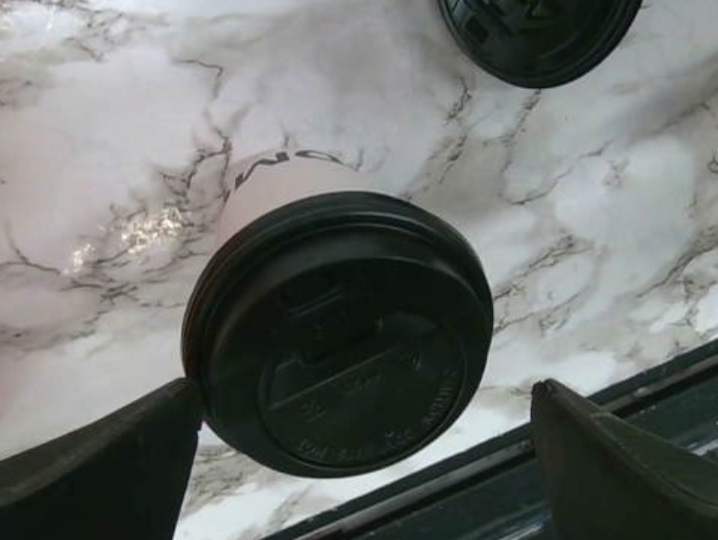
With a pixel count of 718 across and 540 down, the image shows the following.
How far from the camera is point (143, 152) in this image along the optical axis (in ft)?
0.780

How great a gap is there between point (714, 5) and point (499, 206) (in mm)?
130

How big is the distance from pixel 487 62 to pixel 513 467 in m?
0.262

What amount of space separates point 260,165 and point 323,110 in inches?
1.35

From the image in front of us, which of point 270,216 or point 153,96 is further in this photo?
point 153,96

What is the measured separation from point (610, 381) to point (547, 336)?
0.068m

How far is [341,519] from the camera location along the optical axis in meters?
0.361

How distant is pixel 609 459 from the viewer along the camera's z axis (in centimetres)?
9.2

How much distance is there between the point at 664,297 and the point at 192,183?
0.887 ft

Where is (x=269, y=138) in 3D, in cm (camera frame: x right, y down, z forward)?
(-3.6, -5.3, 24.6)

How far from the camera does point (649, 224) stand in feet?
1.019

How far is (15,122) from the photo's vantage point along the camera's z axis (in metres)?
0.223

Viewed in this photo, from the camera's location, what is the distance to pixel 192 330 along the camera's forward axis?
0.149 meters

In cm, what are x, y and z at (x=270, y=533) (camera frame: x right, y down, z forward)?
(-5.4, 16.0, 35.0)

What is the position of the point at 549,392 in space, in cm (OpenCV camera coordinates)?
(4.3, 2.7, 12.9)

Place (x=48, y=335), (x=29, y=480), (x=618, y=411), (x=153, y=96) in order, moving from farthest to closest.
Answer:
(x=618, y=411)
(x=48, y=335)
(x=153, y=96)
(x=29, y=480)

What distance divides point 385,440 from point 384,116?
140mm

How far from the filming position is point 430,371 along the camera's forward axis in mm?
165

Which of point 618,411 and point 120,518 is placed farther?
point 618,411

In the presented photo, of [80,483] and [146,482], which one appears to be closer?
[80,483]

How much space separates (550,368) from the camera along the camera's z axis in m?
0.342

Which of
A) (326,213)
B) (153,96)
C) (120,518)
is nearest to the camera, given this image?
(120,518)

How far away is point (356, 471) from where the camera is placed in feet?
0.583
